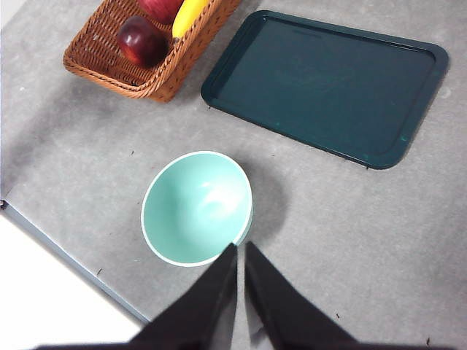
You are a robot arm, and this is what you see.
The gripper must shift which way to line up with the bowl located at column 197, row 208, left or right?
left
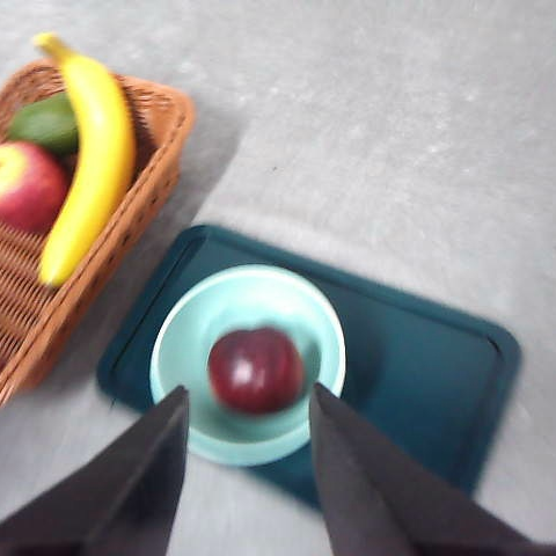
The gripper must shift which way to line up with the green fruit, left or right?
left
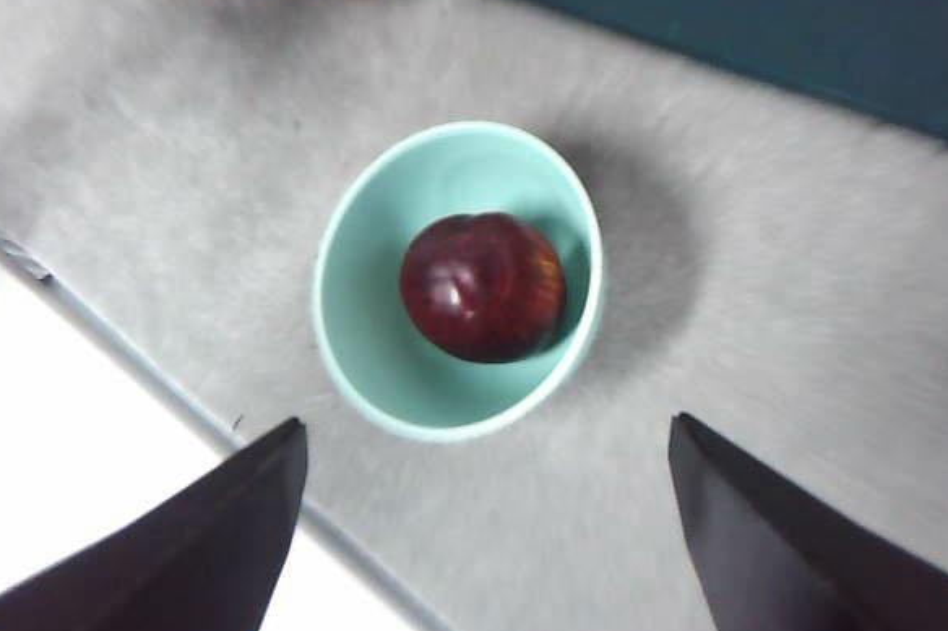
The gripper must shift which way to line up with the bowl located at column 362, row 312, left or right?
left
